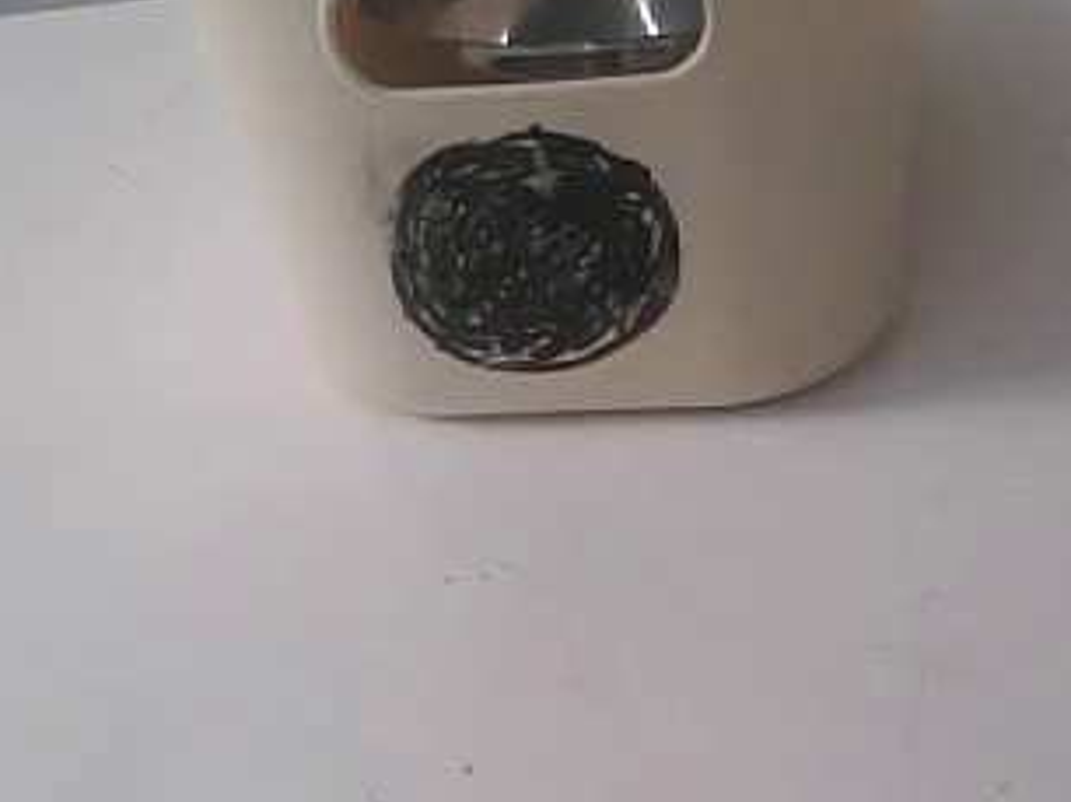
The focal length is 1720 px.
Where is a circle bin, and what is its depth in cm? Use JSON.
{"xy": [565, 96], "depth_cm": 36.3}
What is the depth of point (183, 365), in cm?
47.3
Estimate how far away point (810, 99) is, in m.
0.368
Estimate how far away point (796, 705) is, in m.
0.344
